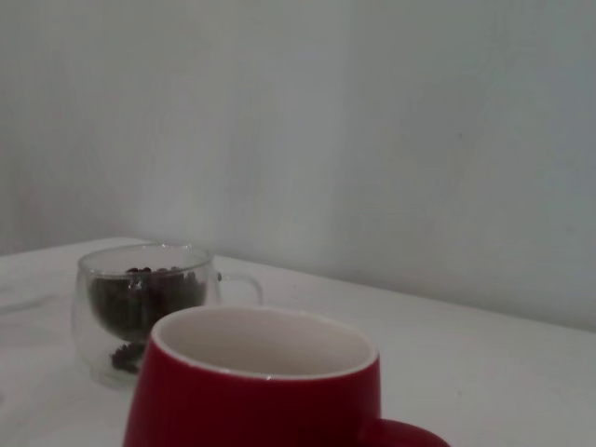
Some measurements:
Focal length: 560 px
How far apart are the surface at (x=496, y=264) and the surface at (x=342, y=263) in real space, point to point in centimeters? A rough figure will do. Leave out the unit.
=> 16
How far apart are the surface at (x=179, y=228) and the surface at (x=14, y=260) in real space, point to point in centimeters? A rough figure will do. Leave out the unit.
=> 20
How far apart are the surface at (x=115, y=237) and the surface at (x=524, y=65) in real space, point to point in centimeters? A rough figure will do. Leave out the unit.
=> 57
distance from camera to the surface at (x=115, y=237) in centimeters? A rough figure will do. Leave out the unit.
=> 80
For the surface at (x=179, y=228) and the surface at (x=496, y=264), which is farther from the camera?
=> surface at (x=179, y=228)
